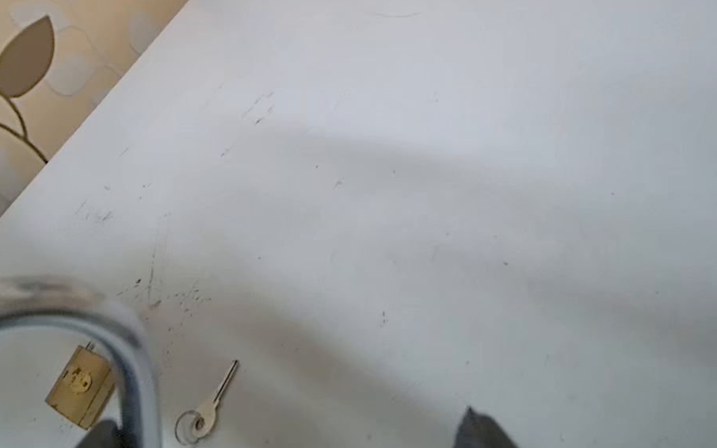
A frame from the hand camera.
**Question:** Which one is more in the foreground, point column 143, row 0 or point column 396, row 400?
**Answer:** Point column 396, row 400

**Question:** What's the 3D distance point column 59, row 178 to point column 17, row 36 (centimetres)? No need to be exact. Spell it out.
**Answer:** Twenty centimetres

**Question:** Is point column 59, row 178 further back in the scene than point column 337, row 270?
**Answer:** Yes

